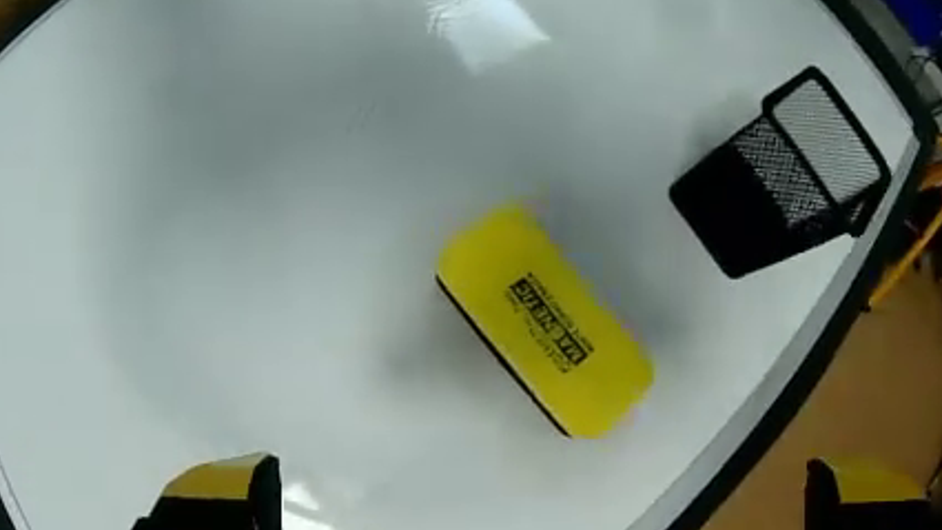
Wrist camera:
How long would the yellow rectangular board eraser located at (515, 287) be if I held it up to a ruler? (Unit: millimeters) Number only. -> 111
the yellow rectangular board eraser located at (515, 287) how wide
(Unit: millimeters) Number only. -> 51
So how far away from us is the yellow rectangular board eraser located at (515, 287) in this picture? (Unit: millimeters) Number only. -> 207
